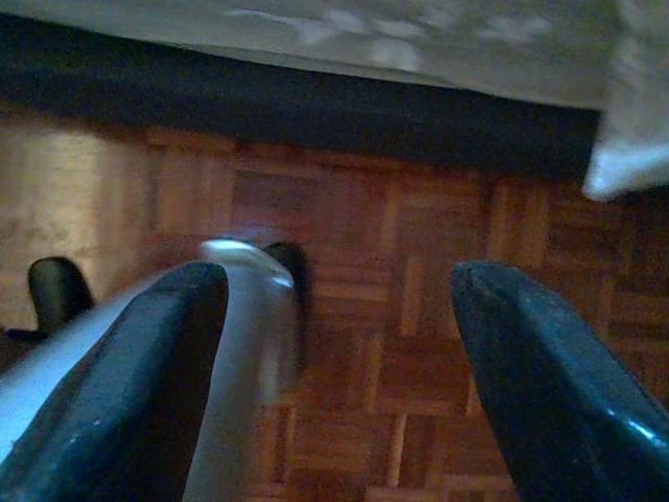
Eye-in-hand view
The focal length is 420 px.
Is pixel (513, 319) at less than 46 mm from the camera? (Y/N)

N

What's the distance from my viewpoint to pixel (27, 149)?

About 607 mm

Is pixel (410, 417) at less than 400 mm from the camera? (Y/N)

N

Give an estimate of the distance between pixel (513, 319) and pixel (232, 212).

About 604 mm

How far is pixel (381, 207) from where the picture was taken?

About 657 mm

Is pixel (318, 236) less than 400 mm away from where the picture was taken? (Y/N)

N

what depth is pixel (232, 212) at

About 643 mm

